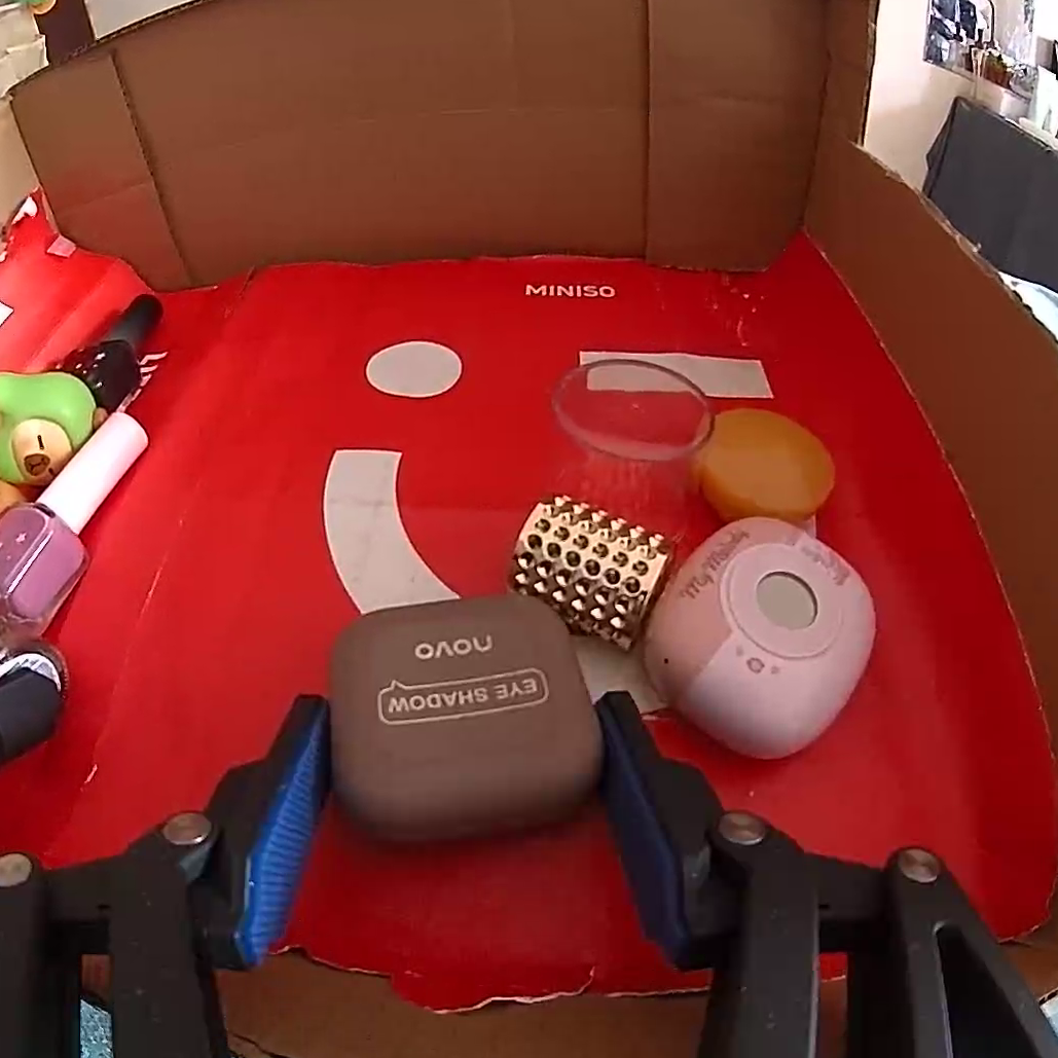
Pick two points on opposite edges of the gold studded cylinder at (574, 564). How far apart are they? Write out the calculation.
True span ~ 3.1 cm
Opposite edges: (515, 539), (654, 599)
Span in pixels = sqrt((654 - 515)**2 + (599 - 539)**2) = 151 px
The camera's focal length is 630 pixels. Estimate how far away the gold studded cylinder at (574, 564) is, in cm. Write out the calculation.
Depth = focal length * true span / span in pixels = 630 * 3.1 / 151 = 12.9 cm
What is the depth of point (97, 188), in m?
0.223
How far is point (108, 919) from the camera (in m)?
0.062
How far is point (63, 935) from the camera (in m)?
0.060
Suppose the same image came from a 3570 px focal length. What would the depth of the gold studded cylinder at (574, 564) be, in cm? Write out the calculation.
Depth = focal length * true span / span in pixels = 3570 * 3.1 / 151 = 73.3 cm
